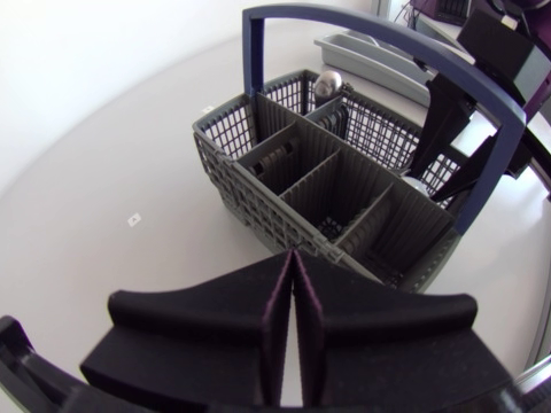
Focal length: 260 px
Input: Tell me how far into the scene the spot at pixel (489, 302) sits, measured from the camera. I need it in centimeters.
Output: 21.0
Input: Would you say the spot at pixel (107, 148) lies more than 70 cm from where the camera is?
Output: No.
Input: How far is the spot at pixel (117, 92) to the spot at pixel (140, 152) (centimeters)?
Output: 27.9
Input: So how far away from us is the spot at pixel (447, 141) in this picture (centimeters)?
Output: 15.7
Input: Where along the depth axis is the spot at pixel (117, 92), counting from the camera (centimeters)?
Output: 50.6
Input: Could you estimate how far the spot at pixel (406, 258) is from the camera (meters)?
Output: 0.199
